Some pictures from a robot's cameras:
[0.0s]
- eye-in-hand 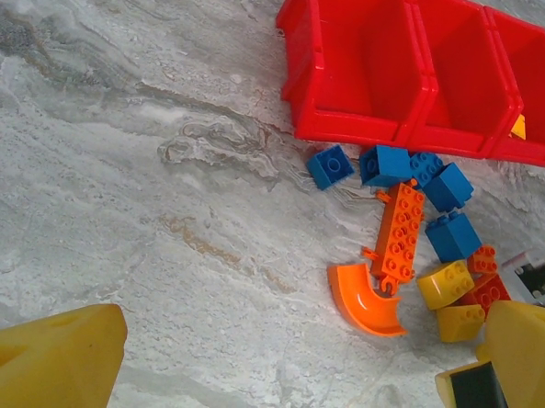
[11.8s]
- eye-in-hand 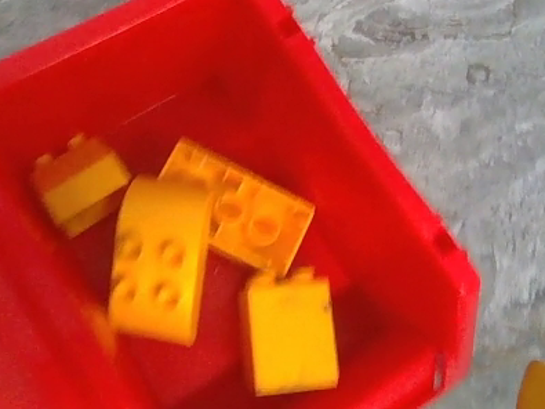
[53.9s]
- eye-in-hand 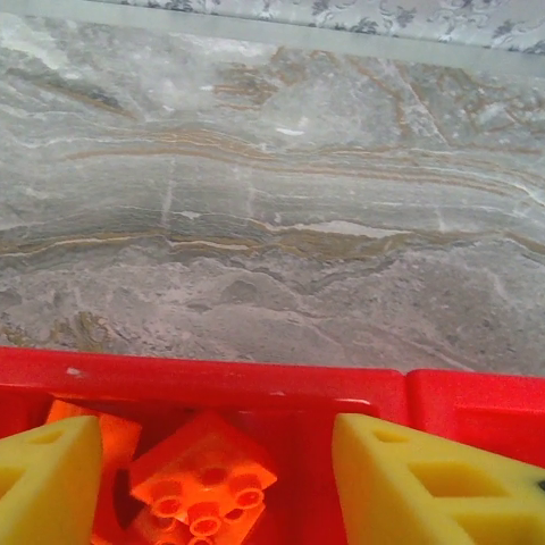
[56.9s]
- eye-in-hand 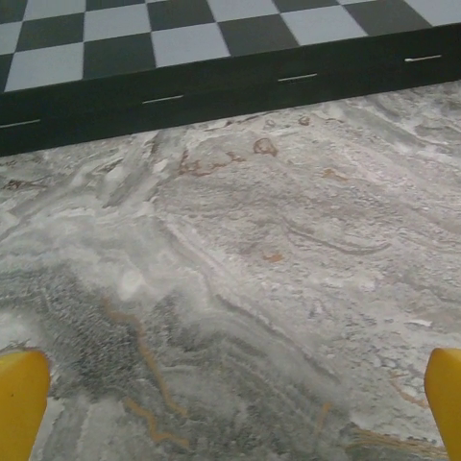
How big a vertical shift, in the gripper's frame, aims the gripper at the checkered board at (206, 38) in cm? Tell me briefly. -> Approximately 7.9 centimeters up.
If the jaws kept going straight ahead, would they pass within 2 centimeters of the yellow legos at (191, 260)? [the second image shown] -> No
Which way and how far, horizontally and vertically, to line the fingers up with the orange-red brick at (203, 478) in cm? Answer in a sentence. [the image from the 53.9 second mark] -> Go 0.3 centimeters left and 2.0 centimeters down.
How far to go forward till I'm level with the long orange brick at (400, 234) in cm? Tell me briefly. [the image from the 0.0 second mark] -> Around 22.5 centimeters to go.
